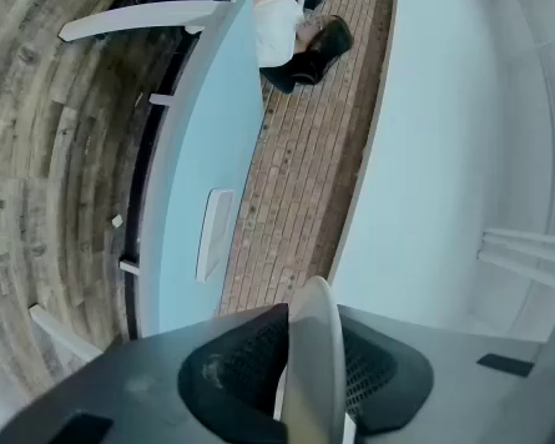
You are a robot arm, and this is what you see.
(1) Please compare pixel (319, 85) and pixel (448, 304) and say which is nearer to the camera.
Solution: pixel (319, 85)
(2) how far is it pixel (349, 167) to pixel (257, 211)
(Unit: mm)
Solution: 665 millimetres
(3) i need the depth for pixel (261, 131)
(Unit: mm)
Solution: 1091 millimetres
